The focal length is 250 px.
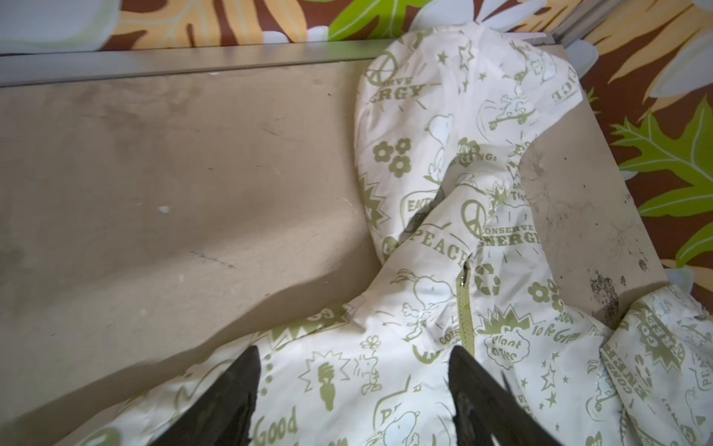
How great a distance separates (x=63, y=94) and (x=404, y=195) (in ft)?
0.803

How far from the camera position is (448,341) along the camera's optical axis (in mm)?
204

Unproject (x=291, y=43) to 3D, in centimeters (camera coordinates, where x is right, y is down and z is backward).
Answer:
(-6.5, -17.0, -25.6)

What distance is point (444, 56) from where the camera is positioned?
0.196 meters

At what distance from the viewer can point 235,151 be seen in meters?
0.198

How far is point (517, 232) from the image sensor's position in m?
0.249

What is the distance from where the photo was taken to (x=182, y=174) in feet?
0.598

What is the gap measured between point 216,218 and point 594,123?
1.766 ft

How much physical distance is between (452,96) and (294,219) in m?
0.159

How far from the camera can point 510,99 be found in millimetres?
240

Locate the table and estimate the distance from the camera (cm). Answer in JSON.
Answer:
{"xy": [154, 173], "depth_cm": 17.6}

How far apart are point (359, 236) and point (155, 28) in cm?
22.9

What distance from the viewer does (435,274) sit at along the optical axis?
176 mm

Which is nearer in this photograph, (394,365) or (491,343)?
(394,365)

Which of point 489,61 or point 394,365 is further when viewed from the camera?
point 489,61

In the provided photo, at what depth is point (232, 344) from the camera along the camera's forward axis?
0.535 feet

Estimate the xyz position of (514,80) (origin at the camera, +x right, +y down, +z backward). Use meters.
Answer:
(0.147, -0.120, -0.229)

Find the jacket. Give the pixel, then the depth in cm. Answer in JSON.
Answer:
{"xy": [424, 308], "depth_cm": 16.9}

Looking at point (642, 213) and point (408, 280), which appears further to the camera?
point (642, 213)
